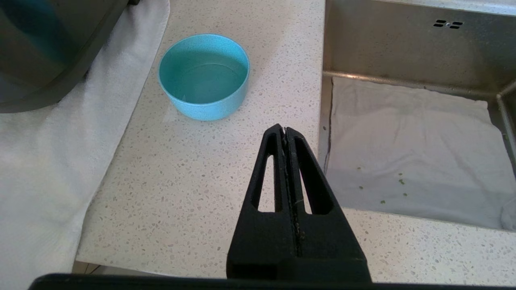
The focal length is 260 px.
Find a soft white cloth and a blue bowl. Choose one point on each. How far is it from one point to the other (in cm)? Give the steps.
Soft white cloth: at (59, 139), depth ~ 32.3 cm
Blue bowl: at (203, 69), depth ~ 35.3 cm
Difference in the image plane ~ 19.8 cm
Depth difference = 35.3 - 32.3 = 3.0 cm
Distance = sqrt(difference in the image plane**2 + depth difference**2) = sqrt(19.8**2 + 3.0**2) = 20.0 cm
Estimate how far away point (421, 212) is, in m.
0.481
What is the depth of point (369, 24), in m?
0.504
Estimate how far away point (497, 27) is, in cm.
48.3
